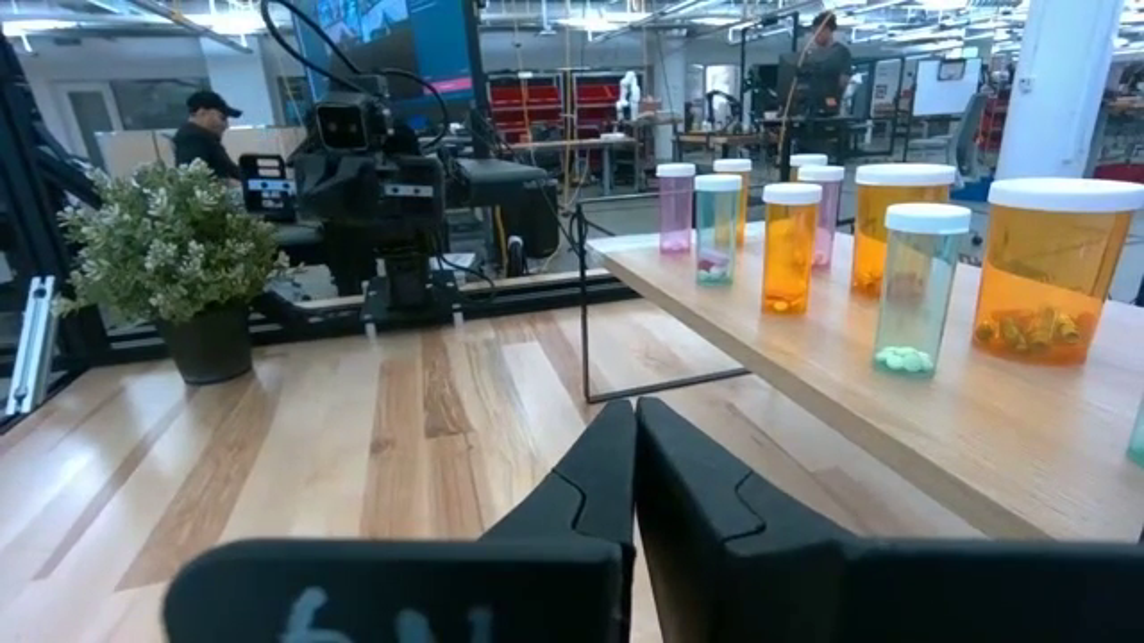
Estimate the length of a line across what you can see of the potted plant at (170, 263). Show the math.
Physical size ≈ 14.6 cm
Edges: (138, 320), (217, 180)
Size in pixels = √((217 - 138)² + (320 - 180)²) = 161 px
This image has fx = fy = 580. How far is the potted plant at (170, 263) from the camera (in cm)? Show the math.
Distance = focal length · physical size / size in pixels = 580 · 14.6 / 161 = 52.6 cm
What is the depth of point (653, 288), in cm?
35.6
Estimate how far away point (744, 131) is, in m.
3.800
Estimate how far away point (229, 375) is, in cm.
60.8
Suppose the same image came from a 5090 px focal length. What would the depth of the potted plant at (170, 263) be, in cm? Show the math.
Distance = focal length · physical size / size in pixels = 5090 · 14.6 / 161 = 461.6 cm
